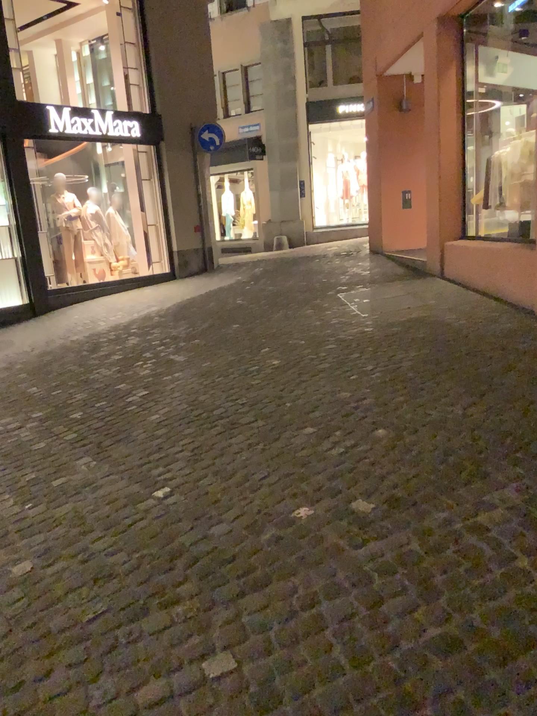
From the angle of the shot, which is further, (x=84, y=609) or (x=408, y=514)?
(x=408, y=514)

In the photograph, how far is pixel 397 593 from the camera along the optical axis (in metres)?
2.01

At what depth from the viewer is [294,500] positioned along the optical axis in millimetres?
2742

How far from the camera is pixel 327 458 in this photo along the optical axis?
309cm

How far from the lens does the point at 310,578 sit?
2170 mm

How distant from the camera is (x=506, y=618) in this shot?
182cm

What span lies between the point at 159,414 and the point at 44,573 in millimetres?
1785

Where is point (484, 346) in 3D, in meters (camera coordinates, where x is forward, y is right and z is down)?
(4.45, 1.62, -0.02)

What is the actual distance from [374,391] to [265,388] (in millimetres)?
834

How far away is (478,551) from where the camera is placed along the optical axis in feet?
7.05

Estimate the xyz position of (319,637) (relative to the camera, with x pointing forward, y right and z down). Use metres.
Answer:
(1.88, 0.16, 0.91)

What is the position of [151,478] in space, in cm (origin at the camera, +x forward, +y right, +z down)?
(320, -63, 69)

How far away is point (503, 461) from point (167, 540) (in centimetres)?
156

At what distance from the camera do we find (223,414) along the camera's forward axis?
3986mm

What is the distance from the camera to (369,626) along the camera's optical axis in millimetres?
1883

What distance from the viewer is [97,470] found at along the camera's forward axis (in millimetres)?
3418

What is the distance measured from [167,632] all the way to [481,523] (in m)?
1.24

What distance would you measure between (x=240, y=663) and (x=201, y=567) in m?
0.56

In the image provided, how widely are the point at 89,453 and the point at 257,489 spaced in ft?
4.29
